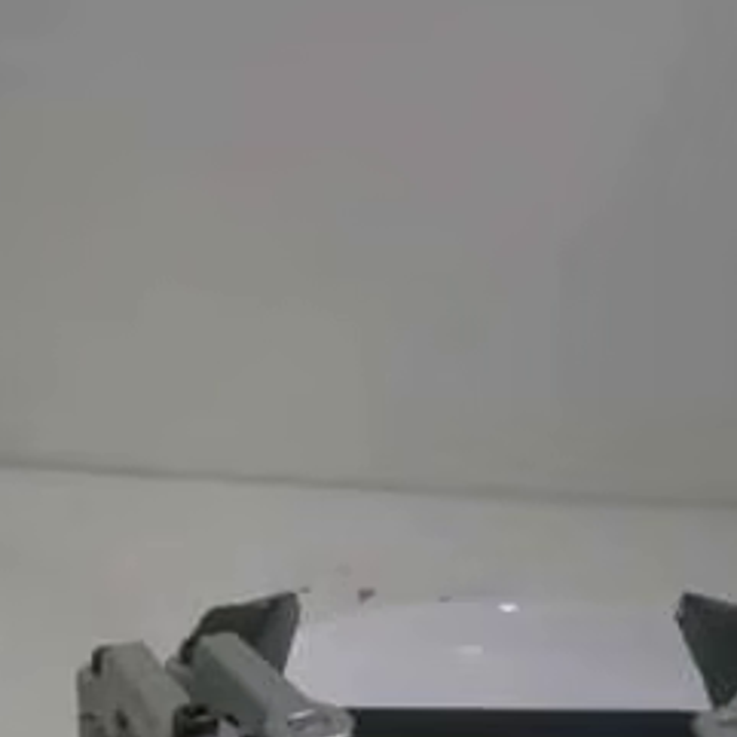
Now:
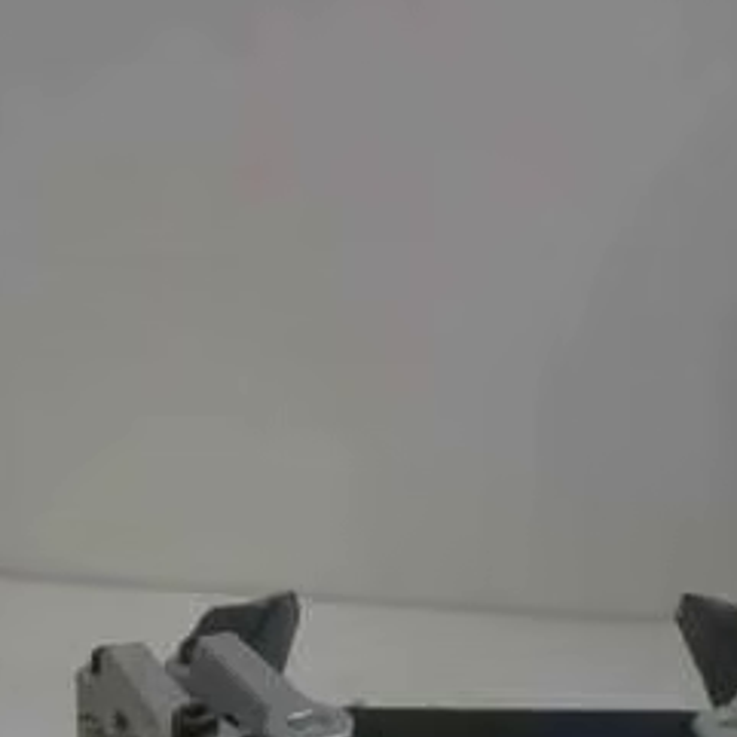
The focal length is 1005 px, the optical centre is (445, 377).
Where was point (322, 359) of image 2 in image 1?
[328, 240]
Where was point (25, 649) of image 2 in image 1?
[34, 539]
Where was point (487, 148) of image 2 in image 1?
[497, 8]
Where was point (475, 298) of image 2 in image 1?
[486, 172]
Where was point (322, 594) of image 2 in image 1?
[335, 482]
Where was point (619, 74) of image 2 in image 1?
out of view
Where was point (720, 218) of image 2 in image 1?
out of view
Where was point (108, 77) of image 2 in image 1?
out of view
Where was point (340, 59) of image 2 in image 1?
out of view
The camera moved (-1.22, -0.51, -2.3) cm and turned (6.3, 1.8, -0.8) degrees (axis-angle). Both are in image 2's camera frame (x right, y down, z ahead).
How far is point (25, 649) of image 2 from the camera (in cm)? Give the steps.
In image 1: (34, 539)
Lens distortion: small
Without the rotation = (34, 539) rotated by (-6.3, -1.8, 0.8) degrees = (-17, 652)
Disparity in x = -17 - 25 = -42 px
Pixels from centre = -17 - 445 = -462 px
Depth = (focal length * move right - pixels from centre * move ahead) / disparity = (1005 * (-1.22) - (-462) * (-2.3)) / (-42) = (-1226.1 - 1062.6) / (-42) = -2288.7 / (-42) = 54.5 cm
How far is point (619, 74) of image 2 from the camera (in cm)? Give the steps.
In image 1: out of view, so can't triangulate
Depth by eye ~ 59.6 cm
